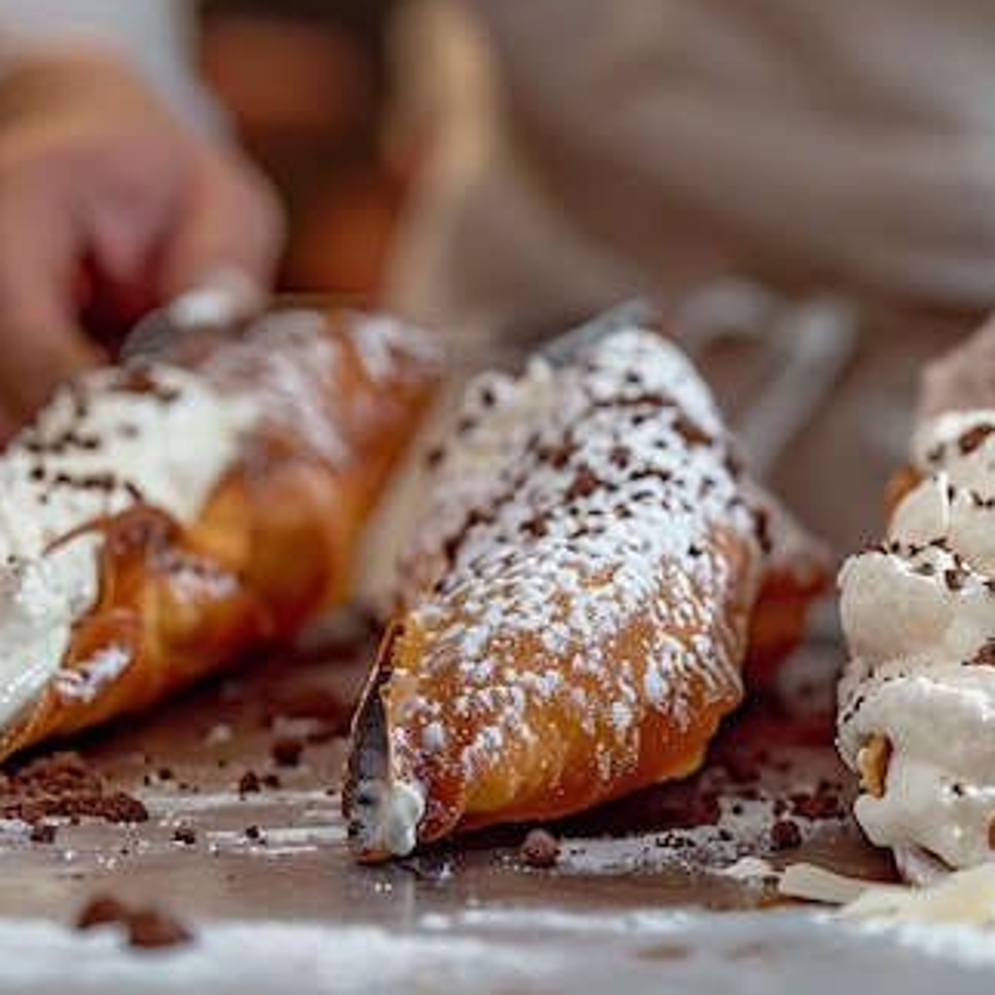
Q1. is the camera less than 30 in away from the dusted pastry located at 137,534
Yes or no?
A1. Yes.

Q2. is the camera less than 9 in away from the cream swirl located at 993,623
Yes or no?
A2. No.

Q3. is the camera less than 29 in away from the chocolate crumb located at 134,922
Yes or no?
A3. Yes.

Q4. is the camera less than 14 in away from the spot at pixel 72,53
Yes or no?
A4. No.

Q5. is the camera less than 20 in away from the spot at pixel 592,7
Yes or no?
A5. No.

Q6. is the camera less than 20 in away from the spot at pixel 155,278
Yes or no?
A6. No.

